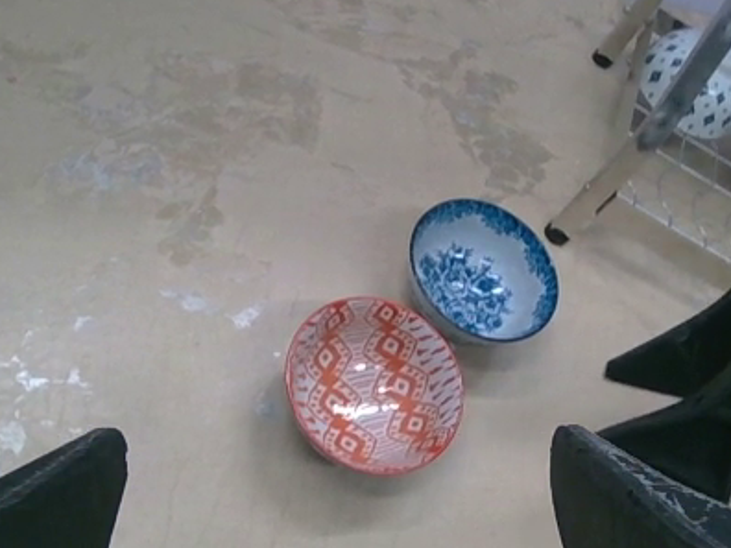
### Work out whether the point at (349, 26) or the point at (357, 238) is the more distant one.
point at (349, 26)

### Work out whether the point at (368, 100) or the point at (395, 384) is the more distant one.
point at (368, 100)

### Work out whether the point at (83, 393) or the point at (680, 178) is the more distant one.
point at (680, 178)

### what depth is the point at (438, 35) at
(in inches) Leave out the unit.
28

